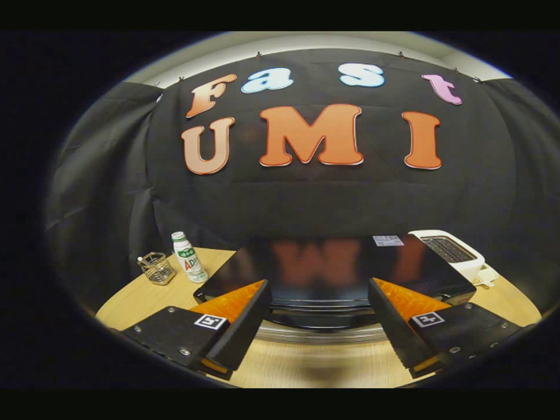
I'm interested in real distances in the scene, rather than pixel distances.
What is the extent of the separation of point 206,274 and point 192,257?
0.115 meters

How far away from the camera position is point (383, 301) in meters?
0.099

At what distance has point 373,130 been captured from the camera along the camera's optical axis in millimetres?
609

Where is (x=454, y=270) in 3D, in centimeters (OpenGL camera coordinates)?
(24.2, -9.9, -17.1)

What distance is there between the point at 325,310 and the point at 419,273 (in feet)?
0.474

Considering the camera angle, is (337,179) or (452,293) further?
(337,179)

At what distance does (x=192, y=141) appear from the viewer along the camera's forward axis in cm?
85.9

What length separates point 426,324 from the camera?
0.051m

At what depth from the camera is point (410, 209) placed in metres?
0.650

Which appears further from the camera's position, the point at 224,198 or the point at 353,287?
the point at 224,198

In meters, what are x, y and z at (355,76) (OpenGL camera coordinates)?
(0.265, 0.645, -0.552)

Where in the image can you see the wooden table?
(134, 303)

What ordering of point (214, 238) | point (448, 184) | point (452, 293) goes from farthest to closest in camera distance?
point (214, 238) → point (448, 184) → point (452, 293)

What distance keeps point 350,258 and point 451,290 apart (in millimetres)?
169

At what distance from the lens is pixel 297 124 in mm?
690

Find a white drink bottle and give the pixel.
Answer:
(189, 256)

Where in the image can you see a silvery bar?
(321, 334)

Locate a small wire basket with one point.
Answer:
(157, 268)

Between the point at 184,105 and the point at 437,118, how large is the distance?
4.158ft

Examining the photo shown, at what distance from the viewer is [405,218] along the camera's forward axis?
0.669m

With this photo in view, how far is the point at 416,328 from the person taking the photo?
5.3 centimetres

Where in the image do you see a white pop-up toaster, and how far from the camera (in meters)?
(451, 252), 0.289 meters
